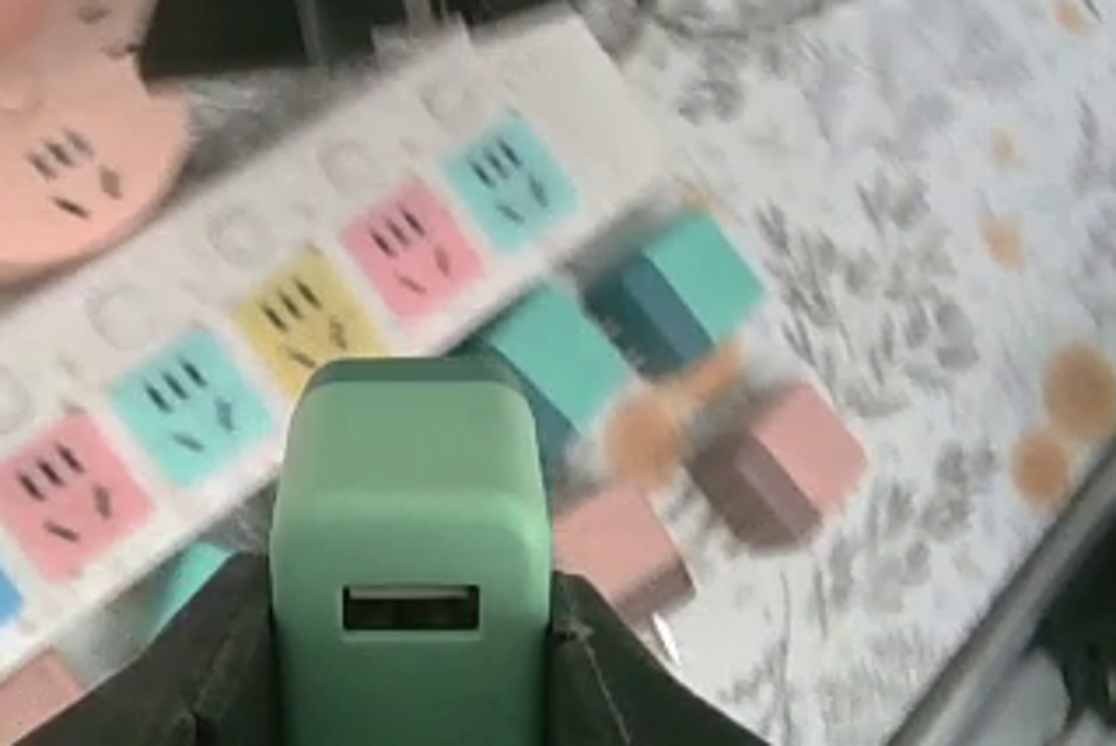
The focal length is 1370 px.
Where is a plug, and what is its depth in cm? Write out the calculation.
Location: (407, 506)
Edge pixels: (274, 612), (547, 612)
Size in the image = 547 − 274 = 273 px
Physical size ≈ 2.5 cm
Distance = focal length × physical size / size in the image = 1370 × 2.5 / 273 = 12.5 cm
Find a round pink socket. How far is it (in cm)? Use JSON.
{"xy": [5, 173], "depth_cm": 37.4}
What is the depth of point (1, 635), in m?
0.352
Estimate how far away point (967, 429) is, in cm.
51.7
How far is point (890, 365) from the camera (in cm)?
51.0
